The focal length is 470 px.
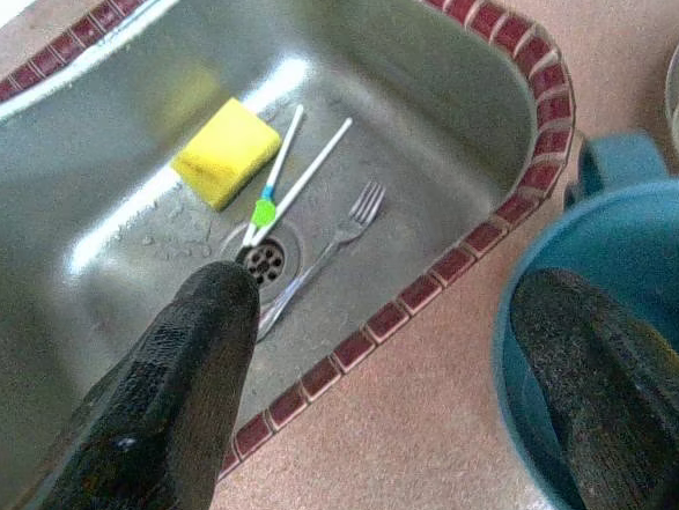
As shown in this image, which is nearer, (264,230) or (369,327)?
(369,327)

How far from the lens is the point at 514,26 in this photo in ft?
0.804

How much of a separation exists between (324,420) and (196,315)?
0.137m

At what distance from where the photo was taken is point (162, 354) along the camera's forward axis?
6.9 cm

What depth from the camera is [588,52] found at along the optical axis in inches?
8.72

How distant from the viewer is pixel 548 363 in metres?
0.087

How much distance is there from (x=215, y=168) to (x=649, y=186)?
39.0 cm

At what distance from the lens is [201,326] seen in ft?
0.248

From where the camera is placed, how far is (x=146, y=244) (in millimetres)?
459

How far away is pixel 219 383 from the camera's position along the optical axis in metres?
0.076

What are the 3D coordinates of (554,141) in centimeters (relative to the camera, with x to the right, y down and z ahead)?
(10.0, -5.3, 21.5)

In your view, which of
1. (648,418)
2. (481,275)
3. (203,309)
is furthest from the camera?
(481,275)

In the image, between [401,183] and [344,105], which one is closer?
[401,183]

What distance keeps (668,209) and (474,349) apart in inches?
3.87

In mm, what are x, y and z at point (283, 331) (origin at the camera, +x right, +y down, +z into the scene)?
(-47, 65, 396)

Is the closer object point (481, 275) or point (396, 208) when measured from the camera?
point (481, 275)

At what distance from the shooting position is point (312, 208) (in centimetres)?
42.6

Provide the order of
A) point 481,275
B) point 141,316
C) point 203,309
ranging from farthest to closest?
point 141,316 → point 481,275 → point 203,309

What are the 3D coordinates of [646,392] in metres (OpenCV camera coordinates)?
(0.041, 0.018, 0.061)

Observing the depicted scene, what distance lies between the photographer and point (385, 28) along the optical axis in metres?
0.343

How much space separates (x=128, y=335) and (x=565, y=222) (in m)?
0.411

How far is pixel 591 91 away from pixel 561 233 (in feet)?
0.443

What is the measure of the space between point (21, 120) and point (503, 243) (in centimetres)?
35.8
